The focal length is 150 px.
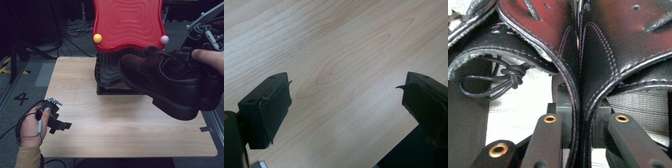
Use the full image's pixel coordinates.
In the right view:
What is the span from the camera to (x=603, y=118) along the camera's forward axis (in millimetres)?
77

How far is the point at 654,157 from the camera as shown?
2.01 inches

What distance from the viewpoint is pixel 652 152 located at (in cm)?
5.3

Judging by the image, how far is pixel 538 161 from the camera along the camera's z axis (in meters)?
0.052

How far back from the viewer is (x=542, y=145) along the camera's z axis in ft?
0.188

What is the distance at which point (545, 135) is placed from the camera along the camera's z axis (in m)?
0.062
